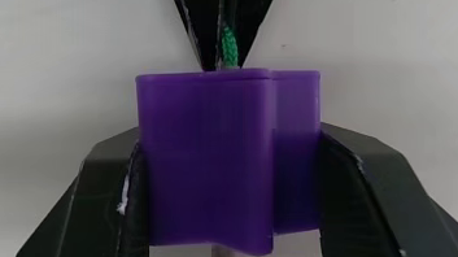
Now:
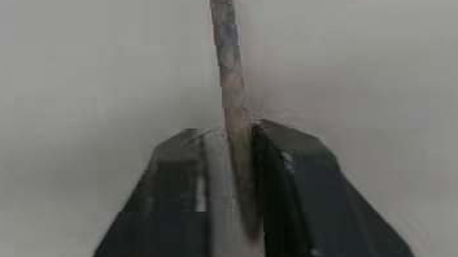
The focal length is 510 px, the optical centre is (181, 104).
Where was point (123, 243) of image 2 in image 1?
on the gripper
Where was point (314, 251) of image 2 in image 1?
on the gripper
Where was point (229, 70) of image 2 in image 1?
moved
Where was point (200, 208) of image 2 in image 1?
on the gripper
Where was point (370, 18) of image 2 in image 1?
out of view
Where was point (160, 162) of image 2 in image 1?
on the gripper
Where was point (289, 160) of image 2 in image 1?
on the gripper
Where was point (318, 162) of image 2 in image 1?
on the gripper
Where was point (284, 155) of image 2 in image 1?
on the gripper
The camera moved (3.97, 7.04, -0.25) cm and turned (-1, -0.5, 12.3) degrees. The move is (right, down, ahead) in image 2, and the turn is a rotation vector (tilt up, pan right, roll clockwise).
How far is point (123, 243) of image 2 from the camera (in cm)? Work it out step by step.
In image 1: it moves with the camera, so can't triangulate
Depth: about 6.7 cm
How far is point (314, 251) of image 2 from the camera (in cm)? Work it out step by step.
In image 1: it moves with the camera, so can't triangulate
Depth: about 6.2 cm
